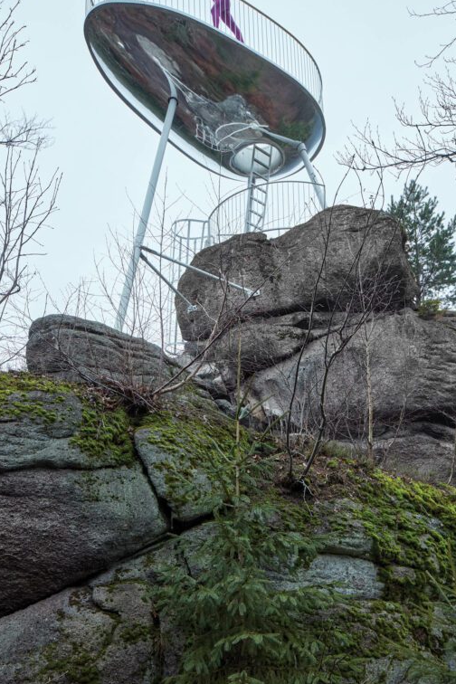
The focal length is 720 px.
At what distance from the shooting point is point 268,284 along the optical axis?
13.1 meters

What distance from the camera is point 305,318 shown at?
40.8 feet

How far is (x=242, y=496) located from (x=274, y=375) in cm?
675

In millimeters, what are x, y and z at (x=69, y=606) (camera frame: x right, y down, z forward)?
(-1147, 1911, 5326)

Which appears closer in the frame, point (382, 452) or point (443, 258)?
point (382, 452)

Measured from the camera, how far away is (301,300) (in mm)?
12756

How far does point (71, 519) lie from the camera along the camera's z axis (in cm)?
553

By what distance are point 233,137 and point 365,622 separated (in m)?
11.9

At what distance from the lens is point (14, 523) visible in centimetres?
536

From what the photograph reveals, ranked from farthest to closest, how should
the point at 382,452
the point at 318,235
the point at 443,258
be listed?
the point at 443,258, the point at 318,235, the point at 382,452

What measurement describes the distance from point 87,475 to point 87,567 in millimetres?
697

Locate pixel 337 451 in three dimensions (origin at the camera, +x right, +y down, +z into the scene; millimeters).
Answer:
(1209, 1204, 7926)

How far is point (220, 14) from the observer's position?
14077 mm

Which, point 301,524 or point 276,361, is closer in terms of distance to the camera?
point 301,524

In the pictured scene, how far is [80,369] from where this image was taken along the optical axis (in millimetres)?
6986

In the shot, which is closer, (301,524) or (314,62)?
(301,524)

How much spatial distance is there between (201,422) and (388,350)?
5.28 metres

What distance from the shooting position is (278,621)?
16.3ft

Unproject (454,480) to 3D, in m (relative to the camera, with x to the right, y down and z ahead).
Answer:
(3.20, 1.96, 10.17)

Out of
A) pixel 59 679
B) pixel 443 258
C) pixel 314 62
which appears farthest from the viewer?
pixel 443 258

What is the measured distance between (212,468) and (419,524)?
222 cm

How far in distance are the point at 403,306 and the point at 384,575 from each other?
681 cm

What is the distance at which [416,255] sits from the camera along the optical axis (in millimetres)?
22771
